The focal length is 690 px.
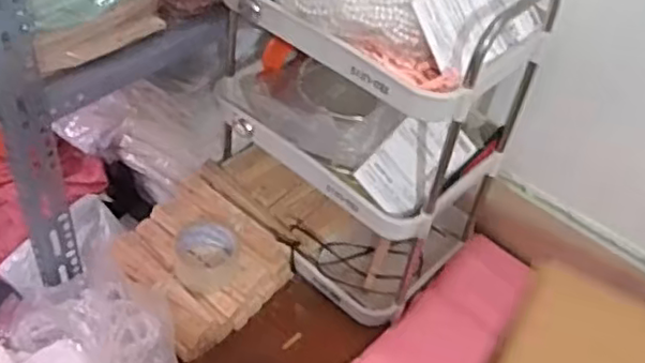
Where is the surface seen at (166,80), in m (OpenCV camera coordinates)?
(-0.258, -0.167, 1.125)

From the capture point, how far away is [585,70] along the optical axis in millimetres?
928

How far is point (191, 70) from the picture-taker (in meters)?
1.107

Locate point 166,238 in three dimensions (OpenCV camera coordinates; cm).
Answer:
(-23.0, 8.4, 101.4)

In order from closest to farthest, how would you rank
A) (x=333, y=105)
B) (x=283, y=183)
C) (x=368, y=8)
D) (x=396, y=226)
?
(x=368, y=8), (x=396, y=226), (x=333, y=105), (x=283, y=183)

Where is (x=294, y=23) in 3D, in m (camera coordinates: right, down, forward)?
(-0.033, -0.183, 0.786)

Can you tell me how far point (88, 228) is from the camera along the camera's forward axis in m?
1.097

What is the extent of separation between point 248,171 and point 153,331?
1.041ft

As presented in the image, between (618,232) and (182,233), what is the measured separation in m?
0.615

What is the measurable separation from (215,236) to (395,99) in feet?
1.223

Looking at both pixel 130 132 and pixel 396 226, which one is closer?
pixel 396 226

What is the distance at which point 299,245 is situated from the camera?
1.042 m

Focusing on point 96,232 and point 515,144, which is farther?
point 96,232

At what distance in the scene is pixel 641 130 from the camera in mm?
932

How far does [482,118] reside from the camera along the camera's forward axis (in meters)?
1.003

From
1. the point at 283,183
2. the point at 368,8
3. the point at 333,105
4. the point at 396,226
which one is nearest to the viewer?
the point at 368,8

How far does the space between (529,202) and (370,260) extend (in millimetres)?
248

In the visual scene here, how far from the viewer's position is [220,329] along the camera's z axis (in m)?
0.917

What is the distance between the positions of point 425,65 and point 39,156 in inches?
17.95

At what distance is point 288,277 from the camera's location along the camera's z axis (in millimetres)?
993

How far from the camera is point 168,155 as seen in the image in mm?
1161

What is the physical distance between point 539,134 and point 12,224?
33.17 inches
